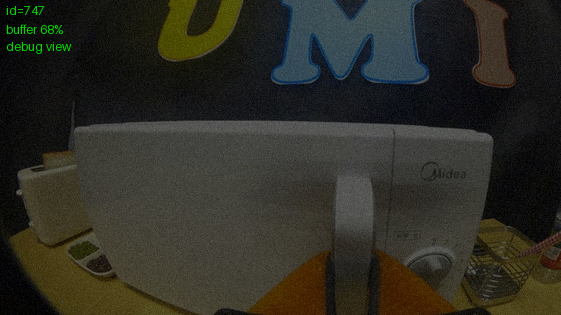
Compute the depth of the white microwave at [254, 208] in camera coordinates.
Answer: roughly 15.3 cm
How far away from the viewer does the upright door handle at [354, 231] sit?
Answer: roughly 11.1 cm
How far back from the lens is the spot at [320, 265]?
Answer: roughly 12.1 cm
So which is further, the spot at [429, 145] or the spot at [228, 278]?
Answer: the spot at [228, 278]
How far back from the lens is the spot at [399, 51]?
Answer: roughly 44.8 cm
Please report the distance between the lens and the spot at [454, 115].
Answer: roughly 43.6 cm
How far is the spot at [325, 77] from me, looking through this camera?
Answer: roughly 50.1 cm
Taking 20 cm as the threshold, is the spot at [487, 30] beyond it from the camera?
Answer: yes
